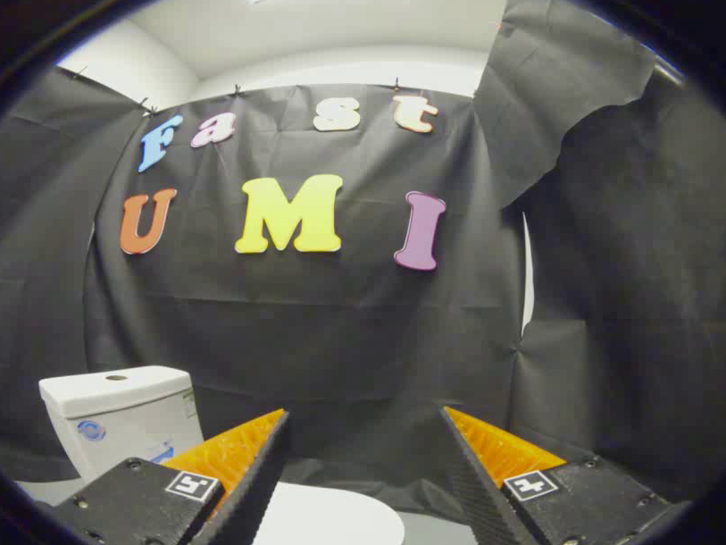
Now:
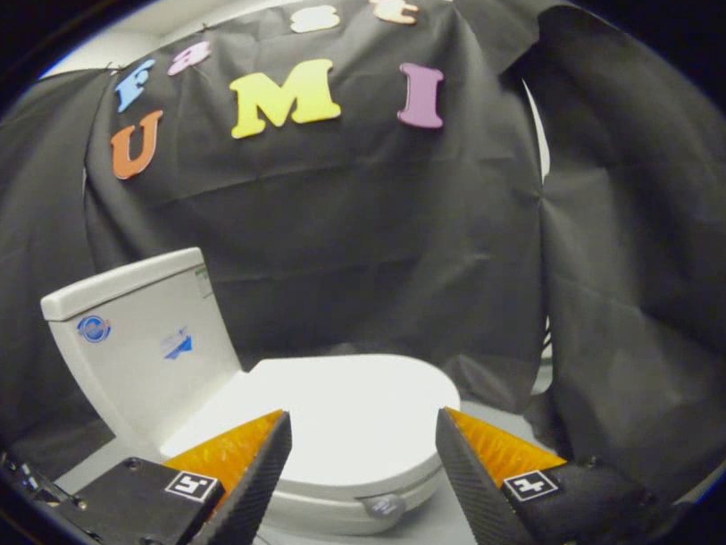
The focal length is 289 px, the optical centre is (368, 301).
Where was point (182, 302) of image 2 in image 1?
[169, 421]
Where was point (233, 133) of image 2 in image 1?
[236, 246]
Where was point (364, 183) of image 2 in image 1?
[352, 323]
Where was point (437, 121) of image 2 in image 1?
[431, 263]
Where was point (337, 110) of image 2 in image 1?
[337, 243]
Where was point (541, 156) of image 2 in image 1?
[525, 304]
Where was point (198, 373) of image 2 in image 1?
hidden
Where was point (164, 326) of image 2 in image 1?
[152, 437]
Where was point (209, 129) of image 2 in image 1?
[215, 231]
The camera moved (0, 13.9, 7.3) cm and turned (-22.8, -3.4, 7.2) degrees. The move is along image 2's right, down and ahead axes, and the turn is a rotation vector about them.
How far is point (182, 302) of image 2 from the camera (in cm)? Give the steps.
Match in image 1: (169, 421)
Lens distortion: too large to triangulate
Estimated depth ≈ 48.3 cm
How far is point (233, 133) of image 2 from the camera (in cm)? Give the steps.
Match in image 1: (236, 246)
Lens distortion: too large to triangulate
Estimated depth ≈ 73.0 cm
